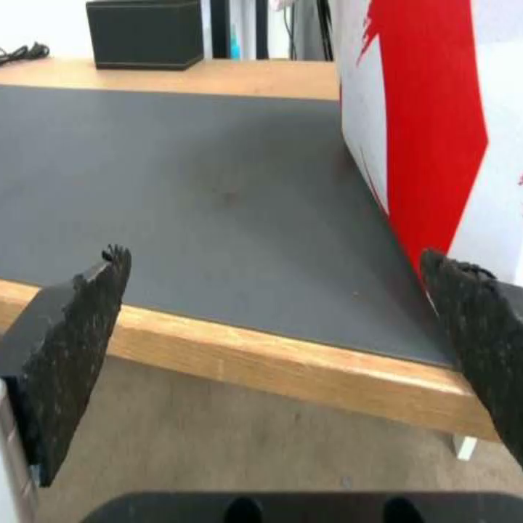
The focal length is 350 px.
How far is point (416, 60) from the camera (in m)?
0.172
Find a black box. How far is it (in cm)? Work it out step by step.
Position in the image: (136, 33)
Opposite edges: (91, 34), (202, 34)
Size in the image = 202 - 91 = 111 px
Real size ≈ 22.5 cm
Depth = focal length × real size / size in the image = 350 × 22.5 / 111 = 70.9 cm
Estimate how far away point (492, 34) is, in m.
0.136
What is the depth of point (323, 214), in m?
0.288
